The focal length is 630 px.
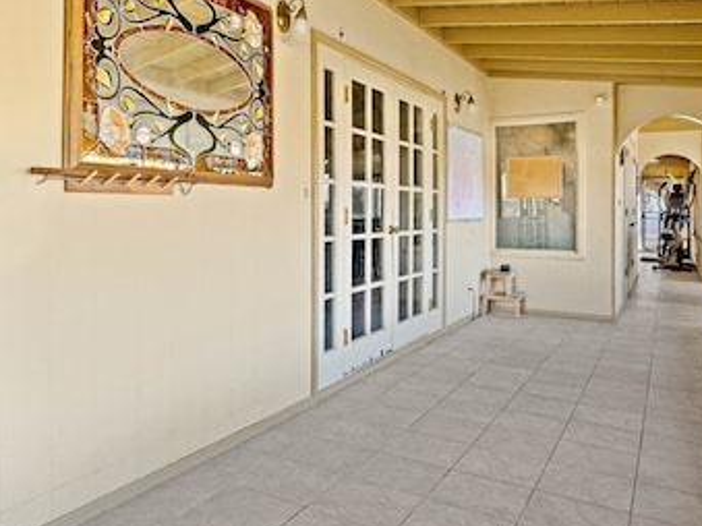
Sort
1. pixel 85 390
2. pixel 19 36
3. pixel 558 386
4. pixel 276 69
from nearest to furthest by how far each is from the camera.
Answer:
1. pixel 19 36
2. pixel 85 390
3. pixel 276 69
4. pixel 558 386

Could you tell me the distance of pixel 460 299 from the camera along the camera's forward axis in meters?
6.85

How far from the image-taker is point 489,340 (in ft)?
20.0

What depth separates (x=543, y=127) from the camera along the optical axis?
7527 millimetres

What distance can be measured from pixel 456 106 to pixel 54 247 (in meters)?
5.13

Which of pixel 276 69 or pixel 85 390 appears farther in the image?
pixel 276 69

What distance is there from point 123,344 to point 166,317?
0.28 meters

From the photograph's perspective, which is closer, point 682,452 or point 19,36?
point 19,36

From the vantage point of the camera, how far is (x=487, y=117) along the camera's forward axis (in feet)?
25.1

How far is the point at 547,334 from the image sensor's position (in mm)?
6467

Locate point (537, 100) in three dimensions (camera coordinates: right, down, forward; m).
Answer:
(2.03, -1.85, 7.52)

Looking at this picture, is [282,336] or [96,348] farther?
[282,336]

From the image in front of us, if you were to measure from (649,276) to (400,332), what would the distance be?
28.6ft

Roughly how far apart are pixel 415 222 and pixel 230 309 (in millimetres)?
2815

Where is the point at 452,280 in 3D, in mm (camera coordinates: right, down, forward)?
(951, 151, 6621)

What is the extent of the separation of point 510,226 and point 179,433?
5.68 m

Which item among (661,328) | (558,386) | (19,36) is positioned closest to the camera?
(19,36)

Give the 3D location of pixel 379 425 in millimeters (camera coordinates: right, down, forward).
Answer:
(131, 881, 3681)

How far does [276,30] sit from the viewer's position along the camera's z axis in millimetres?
3470

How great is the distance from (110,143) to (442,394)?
9.22ft

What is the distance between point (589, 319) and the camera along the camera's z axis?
733cm

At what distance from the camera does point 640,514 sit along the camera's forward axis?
286 cm

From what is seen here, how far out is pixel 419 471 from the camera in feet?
10.2
